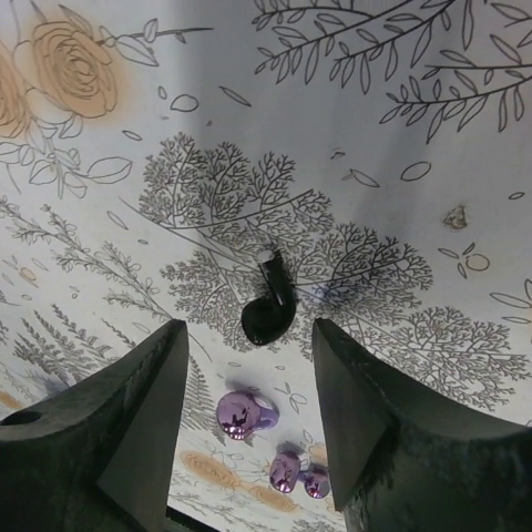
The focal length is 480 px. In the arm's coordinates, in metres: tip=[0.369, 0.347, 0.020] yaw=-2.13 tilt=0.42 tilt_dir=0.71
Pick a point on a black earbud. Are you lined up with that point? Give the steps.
Black earbud: pixel (269, 313)
Going straight down, the gripper lands at: (255, 320)
Gap right in the picture ≈ 0.003 m
Gap up in the picture ≈ 0.002 m
Picture right, in the arm's axes = (cos(yaw), sin(yaw)) = (cos(-2.13), sin(-2.13)) = (-0.531, -0.848)
Picture up, in the arm's axes = (-sin(yaw), cos(yaw)) = (0.848, -0.531)
Move = gap right · picture right + gap up · picture up = 0.003 · (-0.531, -0.848) + 0.002 · (0.848, -0.531) = (0.000, -0.004) m
Target = tip + move = (0.369, 0.347) + (0.000, -0.004) = (0.369, 0.343) m
Distance to move = √(0.000² + (-0.004)²) = 0.004 m
Lined up (within 0.02 m)? 0.004 < 0.02, so yes
